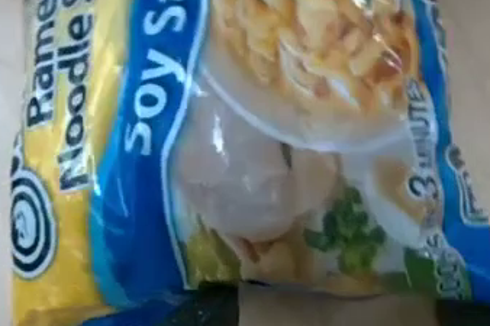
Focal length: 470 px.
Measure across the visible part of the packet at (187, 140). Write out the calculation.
Real size ≈ 8.6 cm
Edge pixels: (13, 158), (449, 114)
Apparent size = √((449 - 13)² + (158 - 114)²) = 438 px
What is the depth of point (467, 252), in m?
0.08
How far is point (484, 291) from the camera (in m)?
0.08
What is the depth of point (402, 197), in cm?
7.7
